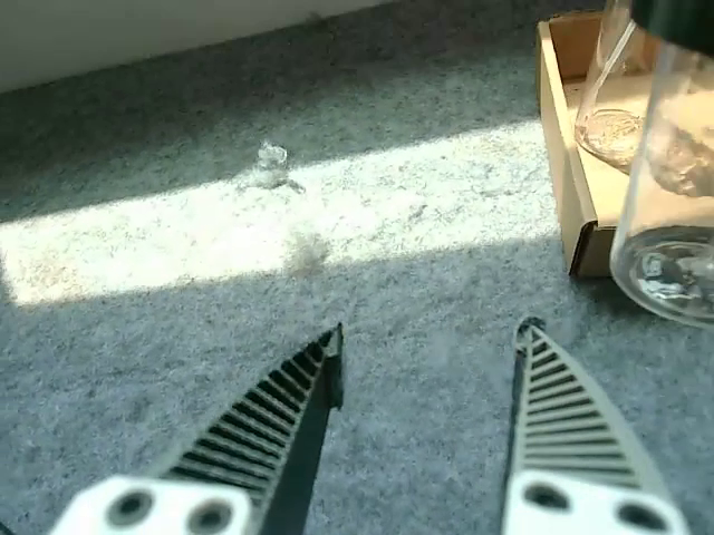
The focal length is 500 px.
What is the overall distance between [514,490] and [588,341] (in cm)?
17.2

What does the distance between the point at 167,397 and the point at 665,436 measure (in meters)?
0.22

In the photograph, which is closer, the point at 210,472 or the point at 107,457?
the point at 210,472

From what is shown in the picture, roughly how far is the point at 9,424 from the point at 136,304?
8.6 cm

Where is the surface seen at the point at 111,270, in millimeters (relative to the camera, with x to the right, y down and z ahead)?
(-150, 2, 307)

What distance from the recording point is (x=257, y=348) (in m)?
0.26

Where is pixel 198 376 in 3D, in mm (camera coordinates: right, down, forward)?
(-80, 55, 255)

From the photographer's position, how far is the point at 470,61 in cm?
35.1

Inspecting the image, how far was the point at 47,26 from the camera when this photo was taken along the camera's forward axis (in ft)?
1.34

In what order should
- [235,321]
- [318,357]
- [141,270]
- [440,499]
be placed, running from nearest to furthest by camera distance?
[318,357], [440,499], [235,321], [141,270]

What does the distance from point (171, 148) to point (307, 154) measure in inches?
4.13

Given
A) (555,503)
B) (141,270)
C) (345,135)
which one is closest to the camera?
(555,503)

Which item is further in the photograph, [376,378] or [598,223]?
[376,378]

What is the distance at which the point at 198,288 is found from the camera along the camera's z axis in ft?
0.94

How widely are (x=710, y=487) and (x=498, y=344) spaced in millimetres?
94

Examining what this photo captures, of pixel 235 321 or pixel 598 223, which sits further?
pixel 235 321

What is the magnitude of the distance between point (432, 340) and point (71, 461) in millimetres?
183

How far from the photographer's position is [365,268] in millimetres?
272

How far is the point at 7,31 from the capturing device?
1.337 ft

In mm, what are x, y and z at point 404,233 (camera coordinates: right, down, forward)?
(26, -19, 280)

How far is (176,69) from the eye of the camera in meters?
0.42

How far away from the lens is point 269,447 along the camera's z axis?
3.63 inches

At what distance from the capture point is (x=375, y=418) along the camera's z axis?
22.6cm
